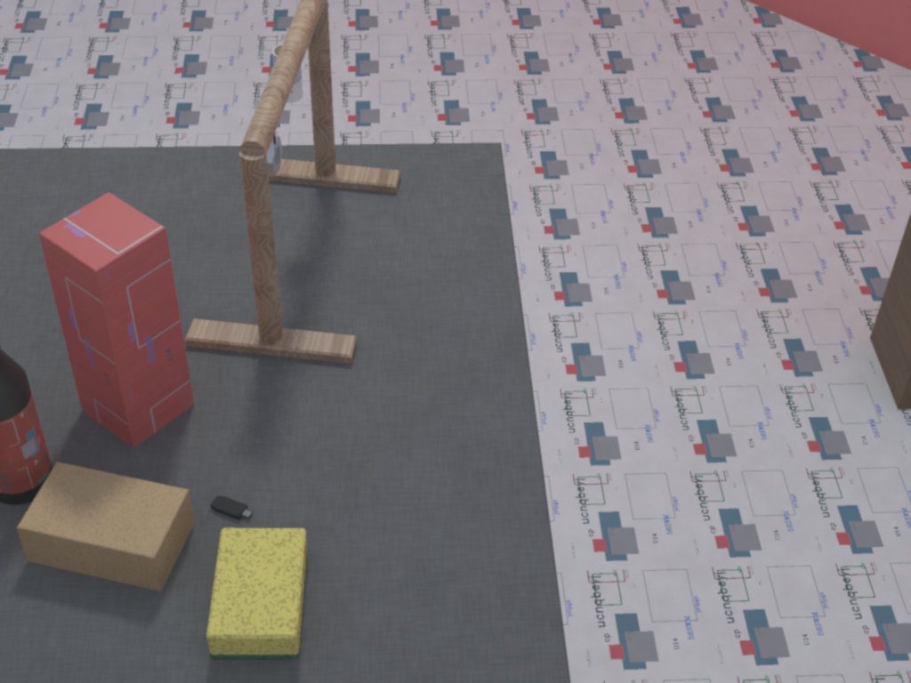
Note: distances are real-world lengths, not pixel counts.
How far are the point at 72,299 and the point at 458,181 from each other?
513 millimetres

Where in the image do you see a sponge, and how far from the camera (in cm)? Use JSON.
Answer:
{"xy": [258, 594], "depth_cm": 105.9}

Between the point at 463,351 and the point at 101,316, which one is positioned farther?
the point at 463,351

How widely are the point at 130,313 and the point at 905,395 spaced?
174.7 centimetres

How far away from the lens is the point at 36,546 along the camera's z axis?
43.15 inches

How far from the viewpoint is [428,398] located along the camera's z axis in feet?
4.13

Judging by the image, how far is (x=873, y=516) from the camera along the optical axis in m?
2.33

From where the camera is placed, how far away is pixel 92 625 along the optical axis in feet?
3.52

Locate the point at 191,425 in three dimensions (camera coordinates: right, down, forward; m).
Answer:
(-0.238, 0.076, 1.227)

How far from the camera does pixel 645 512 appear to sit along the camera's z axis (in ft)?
7.62

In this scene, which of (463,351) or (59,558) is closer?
(59,558)

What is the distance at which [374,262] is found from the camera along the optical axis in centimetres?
139.4

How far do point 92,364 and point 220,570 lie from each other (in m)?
0.22

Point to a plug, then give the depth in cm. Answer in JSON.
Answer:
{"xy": [230, 508], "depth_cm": 115.2}

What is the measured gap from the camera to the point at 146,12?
345.0 cm

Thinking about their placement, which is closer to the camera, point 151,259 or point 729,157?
point 151,259

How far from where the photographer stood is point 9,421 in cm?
109.1

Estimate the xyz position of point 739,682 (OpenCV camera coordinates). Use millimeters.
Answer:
(436, 523, 2087)

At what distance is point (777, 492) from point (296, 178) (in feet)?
4.03
